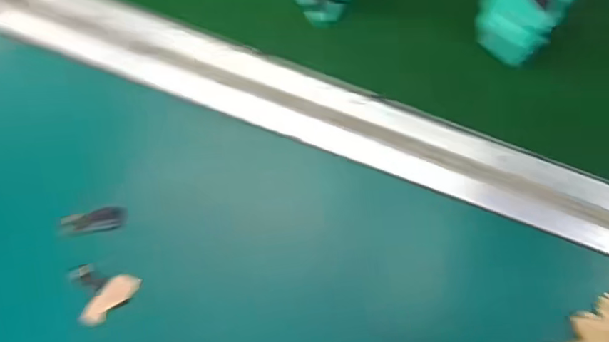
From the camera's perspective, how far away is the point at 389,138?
0.328 metres

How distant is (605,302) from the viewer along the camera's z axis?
0.279 metres

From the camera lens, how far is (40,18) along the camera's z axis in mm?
385

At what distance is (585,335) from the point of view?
0.279 m
